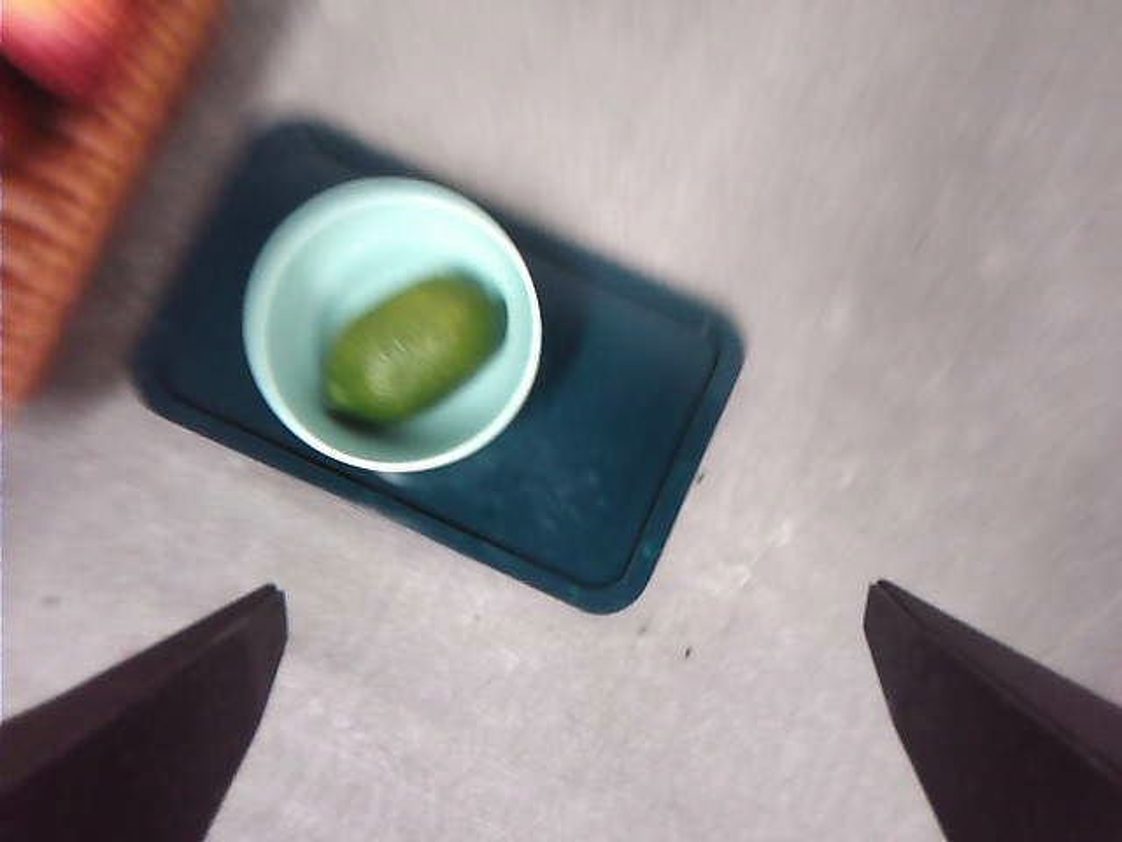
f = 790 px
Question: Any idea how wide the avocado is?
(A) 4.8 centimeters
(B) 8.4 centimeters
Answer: A

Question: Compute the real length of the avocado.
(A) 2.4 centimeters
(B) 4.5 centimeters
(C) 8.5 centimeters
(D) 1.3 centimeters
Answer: C

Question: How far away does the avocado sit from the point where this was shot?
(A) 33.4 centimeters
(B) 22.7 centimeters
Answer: A

